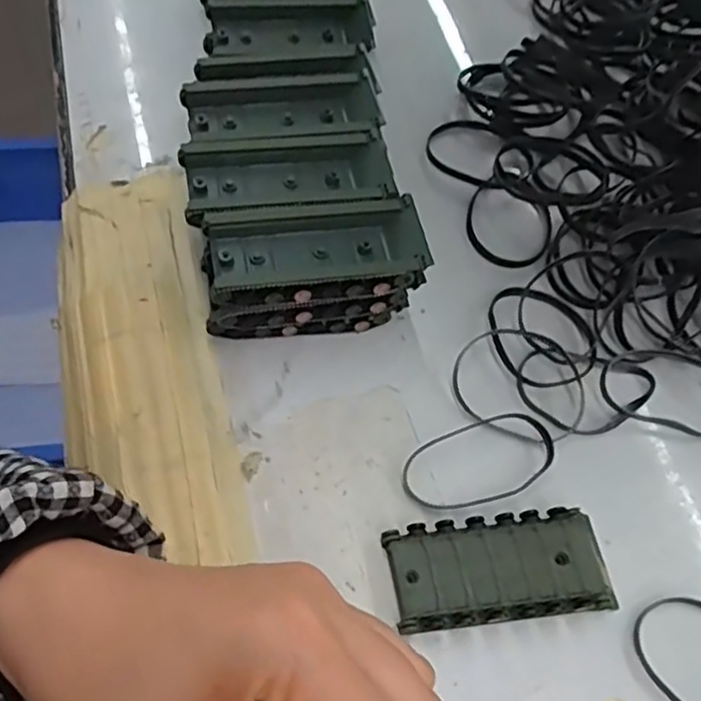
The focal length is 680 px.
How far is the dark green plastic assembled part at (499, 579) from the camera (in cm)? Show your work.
Endpoints: (392, 580), (601, 553)
True size ≈ 9.0 cm
Size in the image = √((601 − 392)² + (580 − 553)²) = 211 px
Depth = focal length × true size / size in the image = 680 × 9.0 / 211 = 29.0 cm
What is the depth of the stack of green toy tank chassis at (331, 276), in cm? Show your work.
Endpoints: (208, 282), (433, 261)
True size ≈ 11.1 cm
Size in the image = √((433 − 208)² + (282 − 261)²) = 226 px
Depth = focal length × true size / size in the image = 680 × 11.1 / 226 = 33.4 cm
